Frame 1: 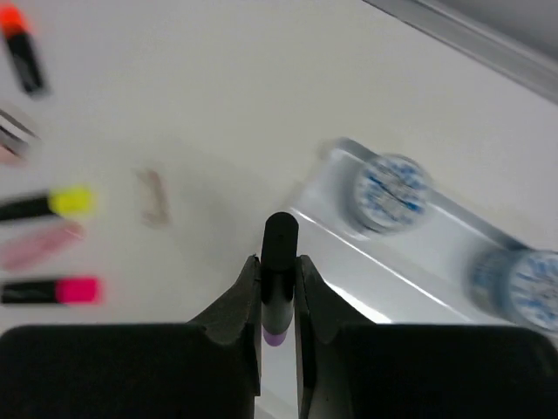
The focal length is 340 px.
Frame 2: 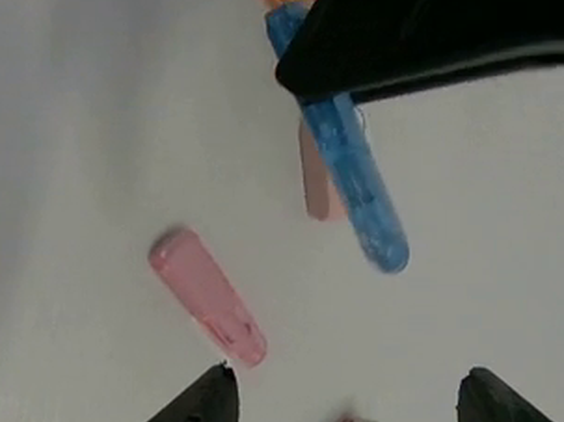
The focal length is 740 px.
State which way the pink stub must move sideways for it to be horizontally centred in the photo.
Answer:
right
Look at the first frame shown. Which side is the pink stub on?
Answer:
left
